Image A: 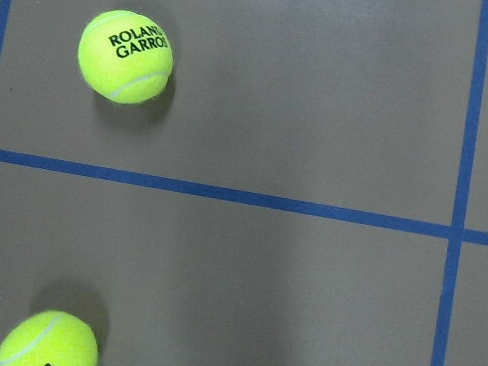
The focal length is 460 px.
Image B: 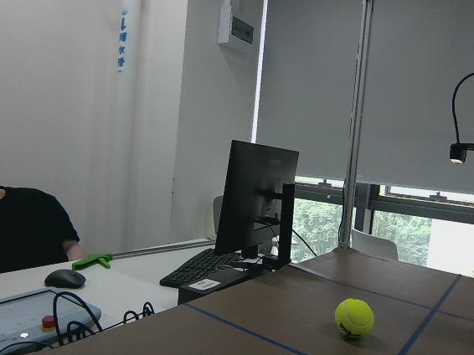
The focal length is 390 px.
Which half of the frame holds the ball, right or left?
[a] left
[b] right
[b] right
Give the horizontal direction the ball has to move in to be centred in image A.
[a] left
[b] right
[b] right
